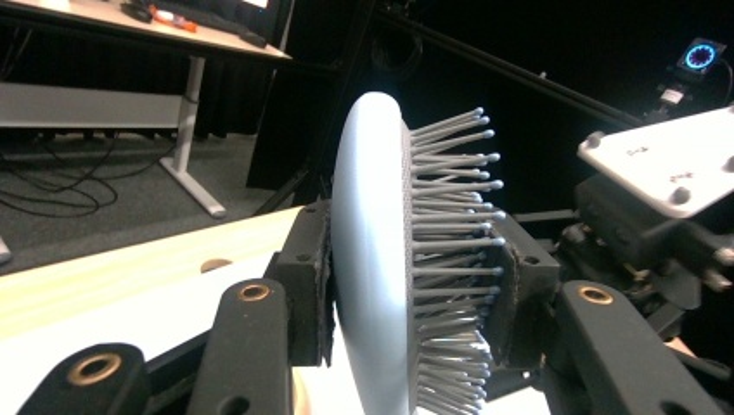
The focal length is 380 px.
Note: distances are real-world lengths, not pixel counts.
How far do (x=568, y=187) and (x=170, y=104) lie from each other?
1575 mm

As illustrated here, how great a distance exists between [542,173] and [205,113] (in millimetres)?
1789

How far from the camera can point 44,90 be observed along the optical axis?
1249 millimetres

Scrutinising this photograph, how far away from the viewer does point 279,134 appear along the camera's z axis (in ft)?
5.264

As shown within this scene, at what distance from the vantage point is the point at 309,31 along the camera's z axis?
145.0 centimetres

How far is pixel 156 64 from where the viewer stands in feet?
5.360

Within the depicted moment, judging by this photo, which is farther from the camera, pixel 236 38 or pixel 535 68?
pixel 236 38

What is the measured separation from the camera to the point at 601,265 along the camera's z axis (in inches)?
7.24

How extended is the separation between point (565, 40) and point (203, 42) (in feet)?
3.427

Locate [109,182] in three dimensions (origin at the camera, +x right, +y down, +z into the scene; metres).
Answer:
(-1.084, -0.107, 1.572)

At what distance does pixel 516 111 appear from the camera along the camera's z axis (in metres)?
1.214

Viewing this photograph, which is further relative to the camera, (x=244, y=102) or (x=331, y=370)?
(x=244, y=102)

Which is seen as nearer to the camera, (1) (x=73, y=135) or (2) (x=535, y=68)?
(2) (x=535, y=68)

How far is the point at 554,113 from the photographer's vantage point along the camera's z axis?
1.144m

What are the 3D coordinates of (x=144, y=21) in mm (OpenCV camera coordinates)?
(-617, -517, 1032)

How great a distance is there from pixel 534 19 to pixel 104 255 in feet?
4.161

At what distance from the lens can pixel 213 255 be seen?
0.502 metres
